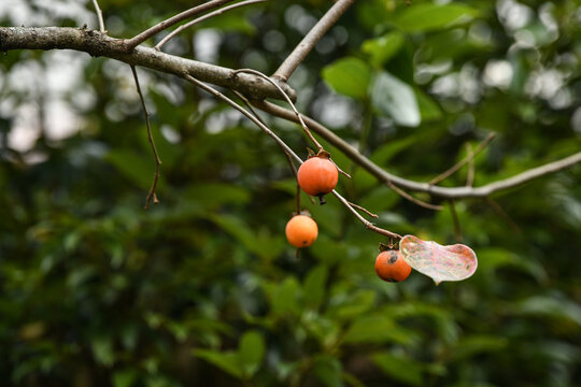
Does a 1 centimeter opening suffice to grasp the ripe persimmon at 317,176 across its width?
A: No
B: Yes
A: No
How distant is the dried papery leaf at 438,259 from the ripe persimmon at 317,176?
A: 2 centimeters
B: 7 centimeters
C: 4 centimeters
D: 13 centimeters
B: 7 centimeters
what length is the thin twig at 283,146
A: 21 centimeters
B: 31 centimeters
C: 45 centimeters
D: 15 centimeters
D: 15 centimeters
